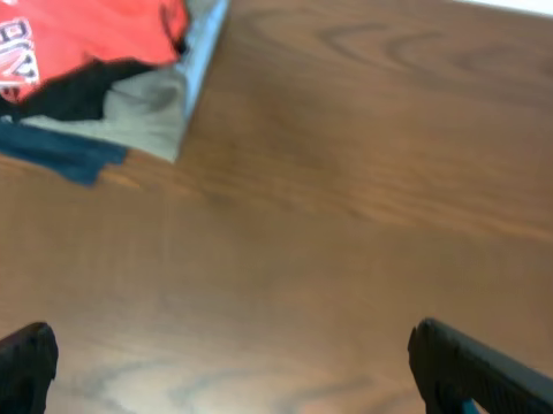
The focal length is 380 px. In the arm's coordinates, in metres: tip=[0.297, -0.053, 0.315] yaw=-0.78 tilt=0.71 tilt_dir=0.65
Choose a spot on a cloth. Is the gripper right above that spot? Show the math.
Cloth: at (17, 41)
Spot straight below the gripper: (197, 311)
Offset right in the picture ≈ -0.175 m
Offset up in the picture ≈ 0.239 m
Picture right, in the arm's axes = (cos(yaw), sin(yaw)) = (cos(-0.78), sin(-0.78)) = (0.711, -0.703)
Picture up, in the arm's axes = (-sin(yaw), cos(yaw)) = (0.703, 0.711)
Move = offset right · picture right + offset up · picture up = -0.175 · (0.711, -0.703) + 0.239 · (0.703, 0.711) = (0.044, 0.293) m
New position = tip + move = (0.297, -0.053) + (0.044, 0.293) = (0.341, 0.240) m
Length of the move = √(0.044² + 0.293²) = 0.296 m
Lined up (within 0.02 m)? 0.296 ≥ 0.02, so no
